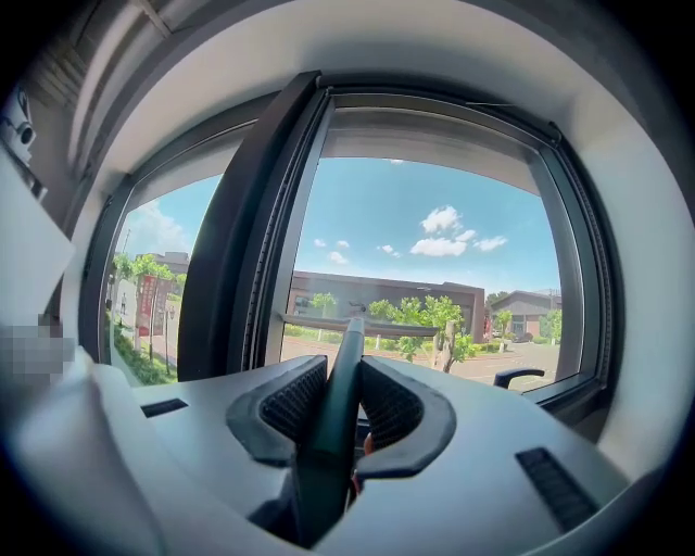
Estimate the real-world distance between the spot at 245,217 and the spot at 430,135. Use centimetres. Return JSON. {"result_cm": 53.1}
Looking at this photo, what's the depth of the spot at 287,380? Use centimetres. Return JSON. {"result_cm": 6.7}
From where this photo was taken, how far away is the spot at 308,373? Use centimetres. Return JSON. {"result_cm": 8.3}
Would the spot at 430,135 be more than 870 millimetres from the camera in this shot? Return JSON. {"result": false}
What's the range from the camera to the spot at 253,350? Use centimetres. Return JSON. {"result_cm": 20.6}
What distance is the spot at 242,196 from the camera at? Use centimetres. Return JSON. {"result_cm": 21.1}
